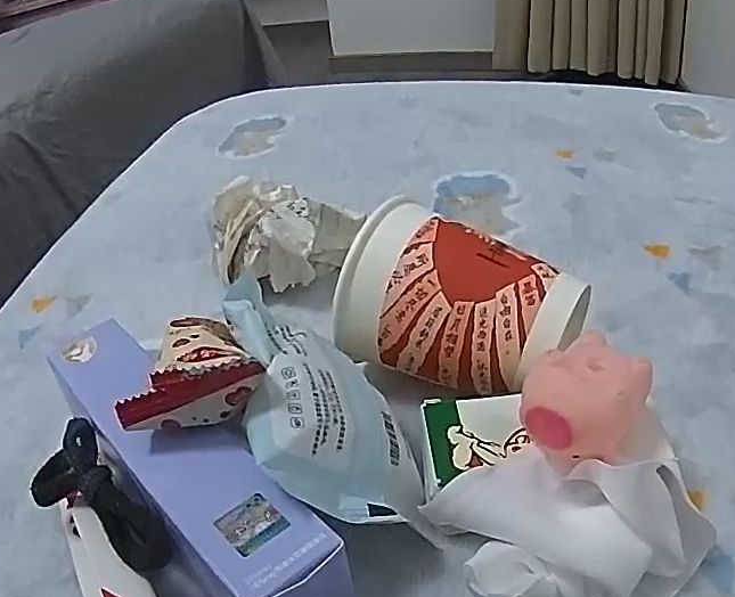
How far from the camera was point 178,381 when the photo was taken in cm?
19.6

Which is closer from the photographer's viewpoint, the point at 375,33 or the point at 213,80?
the point at 213,80

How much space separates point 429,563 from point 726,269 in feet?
0.773

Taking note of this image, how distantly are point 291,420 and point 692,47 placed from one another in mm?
1901

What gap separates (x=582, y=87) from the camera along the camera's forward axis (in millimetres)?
573

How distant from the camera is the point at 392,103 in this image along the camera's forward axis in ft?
1.892

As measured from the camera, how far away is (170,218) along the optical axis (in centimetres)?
43.8

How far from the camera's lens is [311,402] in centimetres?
20.4

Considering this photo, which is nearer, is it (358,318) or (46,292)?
(358,318)

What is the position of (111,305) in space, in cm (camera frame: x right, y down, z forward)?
(-13.8, 0.0, 36.2)

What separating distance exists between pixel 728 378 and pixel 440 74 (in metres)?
1.942

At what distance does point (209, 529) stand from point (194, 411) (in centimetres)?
3.7

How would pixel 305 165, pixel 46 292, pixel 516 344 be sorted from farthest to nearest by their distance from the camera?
1. pixel 305 165
2. pixel 46 292
3. pixel 516 344

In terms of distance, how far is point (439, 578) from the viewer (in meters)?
0.207

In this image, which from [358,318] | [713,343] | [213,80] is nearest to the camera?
[358,318]

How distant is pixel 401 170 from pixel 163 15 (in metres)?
0.809

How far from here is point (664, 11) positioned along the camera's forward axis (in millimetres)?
1731

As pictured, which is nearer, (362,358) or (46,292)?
(362,358)

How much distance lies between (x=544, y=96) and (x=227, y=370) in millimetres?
463

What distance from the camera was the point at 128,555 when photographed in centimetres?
20.4

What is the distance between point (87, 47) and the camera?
927 millimetres

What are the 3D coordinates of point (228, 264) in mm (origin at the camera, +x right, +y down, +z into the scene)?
(-67, -17, 335)

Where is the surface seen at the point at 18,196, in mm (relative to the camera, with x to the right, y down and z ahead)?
(-394, -132, 728)
